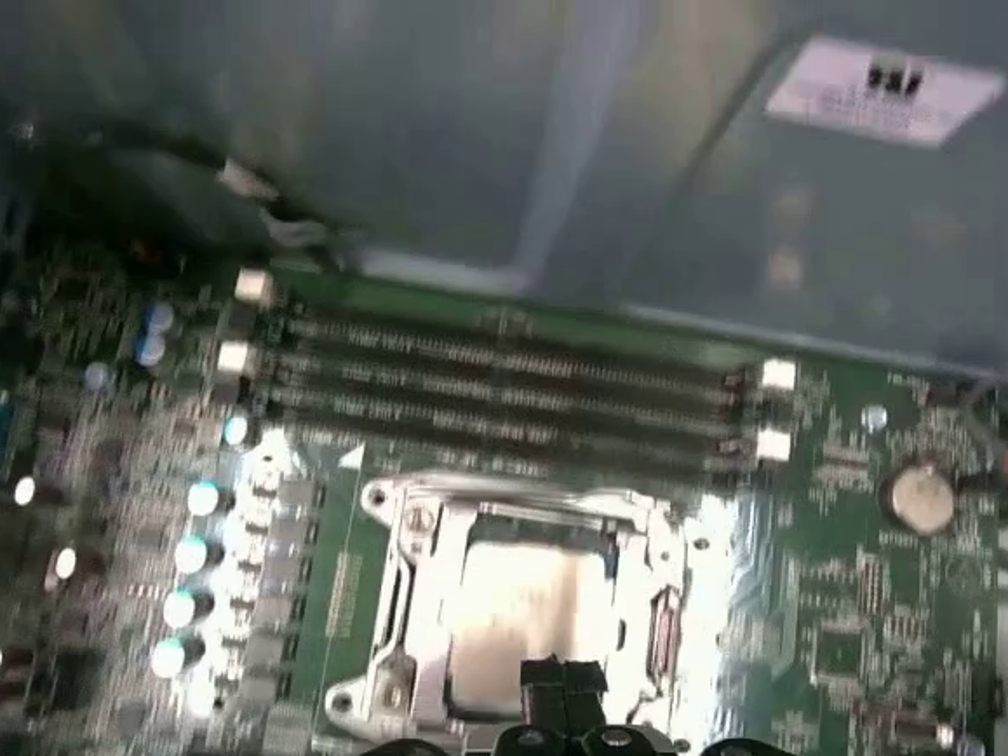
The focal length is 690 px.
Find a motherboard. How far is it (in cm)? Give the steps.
Position in the image: (305, 500)
Edges: (16, 535), (996, 535)
Size in the image = 996 - 16 = 980 px
Physical size ≈ 28.8 cm
Depth = focal length * physical size / size in the image = 690 * 28.8 / 980 = 20.3 cm
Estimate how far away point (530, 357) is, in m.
0.207
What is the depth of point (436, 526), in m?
0.192
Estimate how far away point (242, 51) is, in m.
0.122
